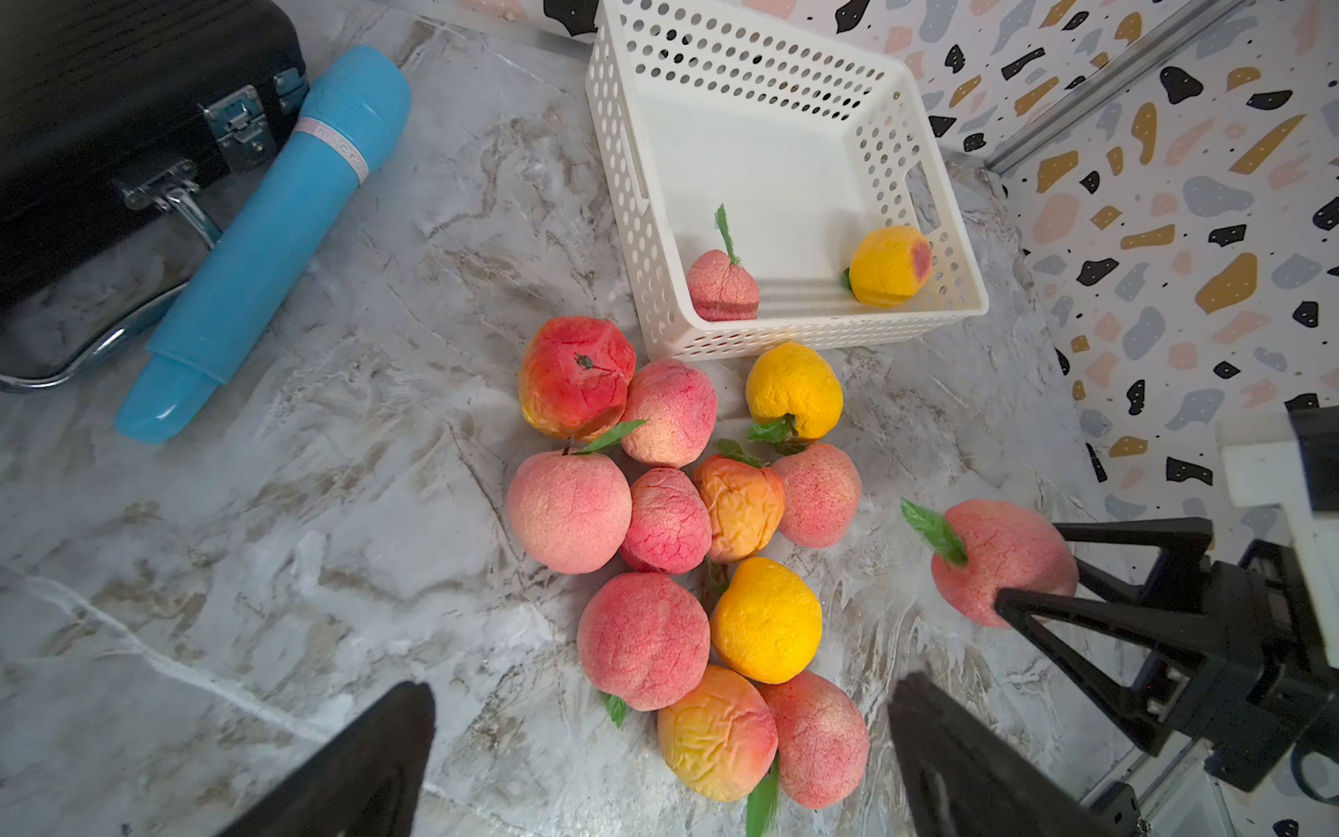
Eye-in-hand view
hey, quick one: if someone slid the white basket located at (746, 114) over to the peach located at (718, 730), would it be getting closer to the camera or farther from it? closer
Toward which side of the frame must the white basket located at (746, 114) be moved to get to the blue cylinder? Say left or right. left
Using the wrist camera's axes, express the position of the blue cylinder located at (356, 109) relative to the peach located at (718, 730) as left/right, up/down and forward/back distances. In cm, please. left 20.1, then up 32.1, then forward 0.5
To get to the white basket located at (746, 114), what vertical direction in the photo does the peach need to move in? up
